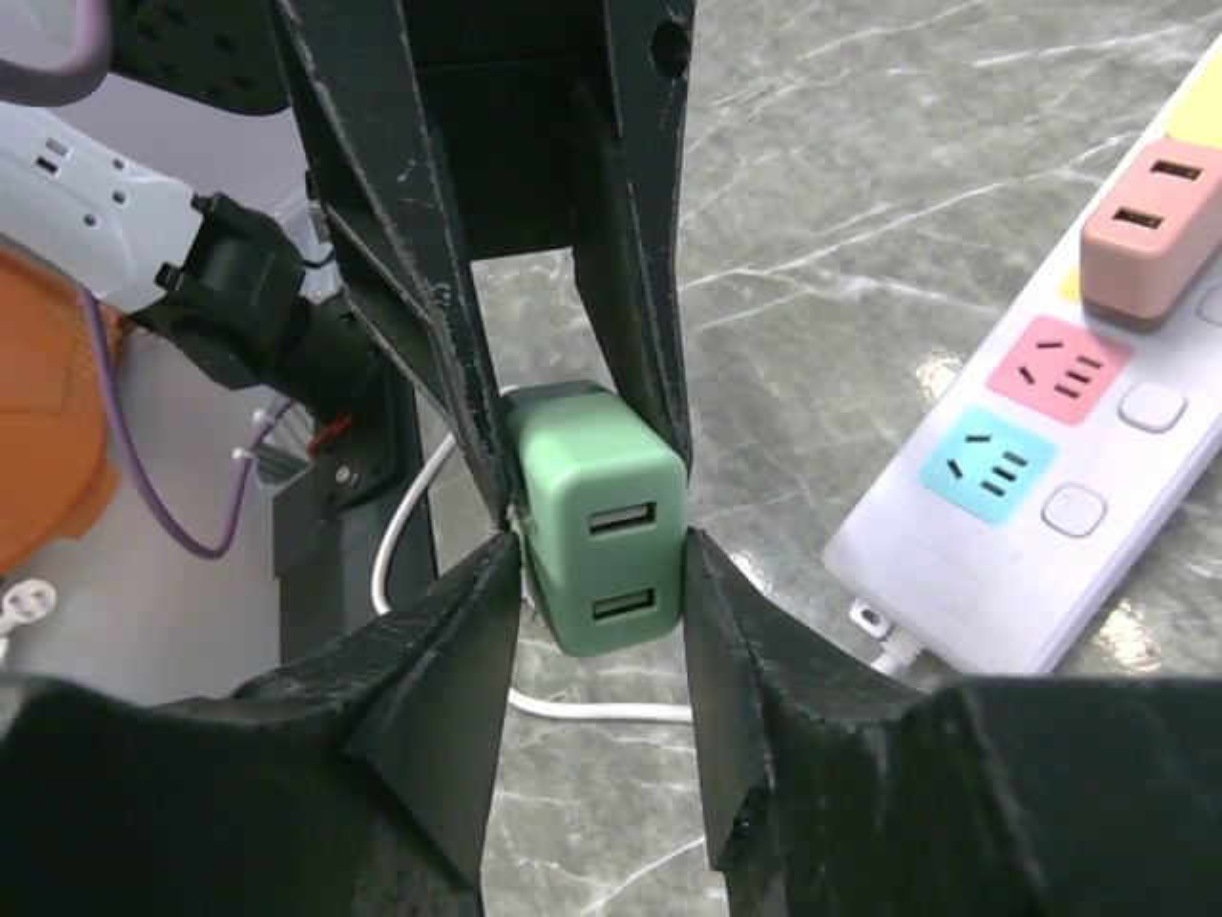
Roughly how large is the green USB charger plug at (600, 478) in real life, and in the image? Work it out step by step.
Physical size ≈ 5.2 cm
Opposite edges: (590, 383), (618, 649)
Size in the image = √((618 - 590)² + (649 - 383)²) = 267 px
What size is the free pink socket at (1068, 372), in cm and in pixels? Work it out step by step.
Physical size ≈ 3.3 cm
Opposite edges: (1014, 347), (1106, 389)
Size in the image = √((1106 - 1014)² + (389 - 347)²) = 101 px
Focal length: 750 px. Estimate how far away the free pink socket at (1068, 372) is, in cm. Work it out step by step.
Depth = focal length · physical size / size in the image = 750 · 3.3 / 101 = 24.5 cm
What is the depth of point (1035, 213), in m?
0.32
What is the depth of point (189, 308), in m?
0.39
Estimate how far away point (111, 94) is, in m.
0.61
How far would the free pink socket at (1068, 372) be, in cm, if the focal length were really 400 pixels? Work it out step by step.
Depth = focal length · physical size / size in the image = 400 · 3.3 / 101 = 13.1 cm
